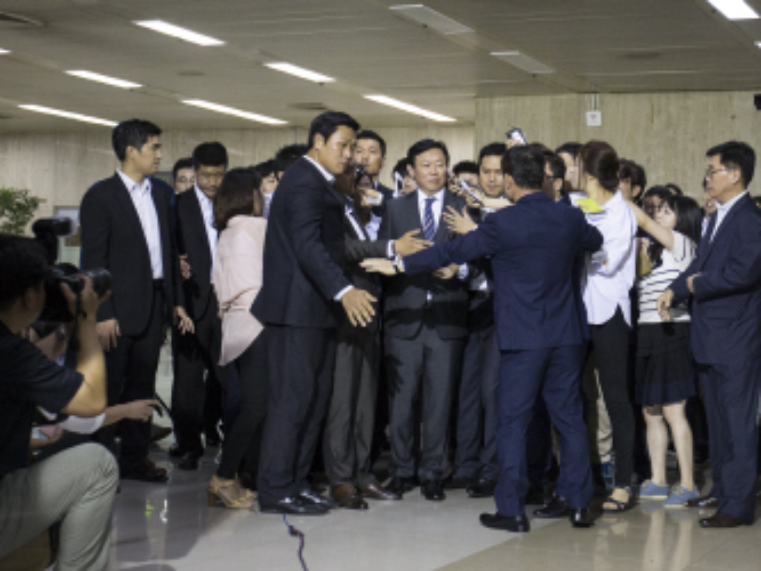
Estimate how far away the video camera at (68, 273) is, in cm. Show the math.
Opposite edges: (69, 218), (69, 323)
Physical size ≈ 25.8 cm
Apparent size = 323 - 218 = 105 px
Focal length ≈ 1170 px
Distance = focal length · physical size / apparent size = 1170 · 25.8 / 105 = 287.5 cm
